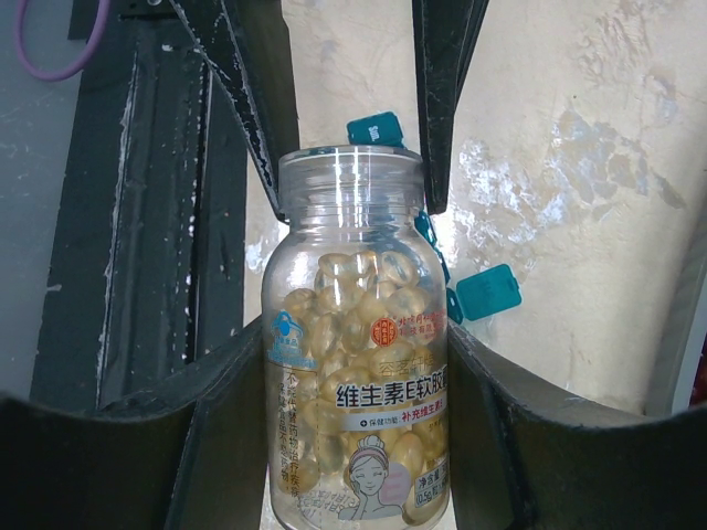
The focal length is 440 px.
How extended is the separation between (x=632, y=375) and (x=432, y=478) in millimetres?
255

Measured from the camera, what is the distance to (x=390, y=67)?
37.5 cm

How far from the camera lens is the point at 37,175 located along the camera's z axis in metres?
0.357

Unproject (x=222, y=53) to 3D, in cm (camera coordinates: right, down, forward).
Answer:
(-3.4, -5.3, 10.5)

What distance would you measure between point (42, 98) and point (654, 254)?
519mm

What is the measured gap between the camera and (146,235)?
0.340 meters

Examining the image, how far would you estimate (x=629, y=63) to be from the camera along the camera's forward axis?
36.2 centimetres

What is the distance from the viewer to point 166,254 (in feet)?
1.101

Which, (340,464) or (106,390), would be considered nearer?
(340,464)

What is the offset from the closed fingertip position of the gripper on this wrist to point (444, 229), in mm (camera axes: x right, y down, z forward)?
(64, -50, 183)

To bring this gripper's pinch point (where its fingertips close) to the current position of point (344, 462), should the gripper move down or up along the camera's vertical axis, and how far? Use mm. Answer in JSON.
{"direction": "down", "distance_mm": 25}

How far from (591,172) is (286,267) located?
12.31 inches

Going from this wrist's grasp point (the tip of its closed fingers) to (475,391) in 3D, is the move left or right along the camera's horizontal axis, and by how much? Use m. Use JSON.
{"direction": "right", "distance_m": 0.026}

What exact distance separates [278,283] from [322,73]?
12.64 inches

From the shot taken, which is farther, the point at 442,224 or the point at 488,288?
the point at 442,224

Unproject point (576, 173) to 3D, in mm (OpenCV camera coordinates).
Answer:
(168, -77, 338)

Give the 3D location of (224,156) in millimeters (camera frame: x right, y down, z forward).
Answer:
(-115, -96, 362)

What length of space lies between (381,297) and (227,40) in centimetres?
7.2

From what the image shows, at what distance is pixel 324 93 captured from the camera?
371mm

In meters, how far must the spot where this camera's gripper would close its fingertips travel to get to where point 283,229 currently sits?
0.207

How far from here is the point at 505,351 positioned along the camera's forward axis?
12.03 inches

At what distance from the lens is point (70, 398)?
30.5cm

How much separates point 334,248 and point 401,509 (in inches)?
2.49

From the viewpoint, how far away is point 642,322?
1.001 ft

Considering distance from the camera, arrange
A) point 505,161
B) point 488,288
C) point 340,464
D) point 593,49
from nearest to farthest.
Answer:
1. point 340,464
2. point 488,288
3. point 505,161
4. point 593,49

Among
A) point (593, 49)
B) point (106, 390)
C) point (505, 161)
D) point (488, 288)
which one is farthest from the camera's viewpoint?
point (593, 49)
